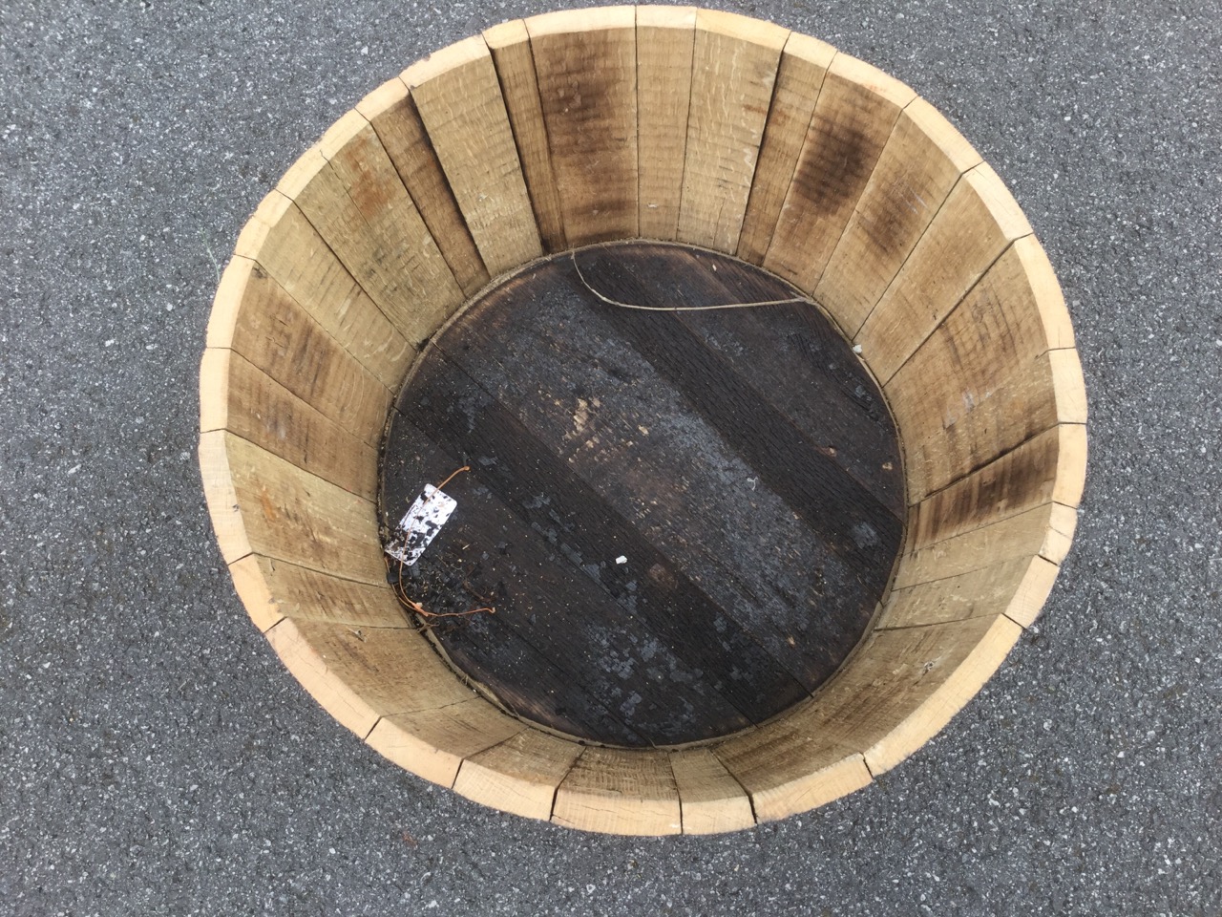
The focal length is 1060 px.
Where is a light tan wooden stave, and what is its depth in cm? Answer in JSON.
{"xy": [893, 212], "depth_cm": 96.2}
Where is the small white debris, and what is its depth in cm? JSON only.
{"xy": [420, 524], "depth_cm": 104.8}
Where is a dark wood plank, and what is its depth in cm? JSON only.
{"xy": [651, 489], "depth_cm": 104.3}
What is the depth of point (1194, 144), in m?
1.250
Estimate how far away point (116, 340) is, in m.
1.230
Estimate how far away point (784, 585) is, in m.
1.030
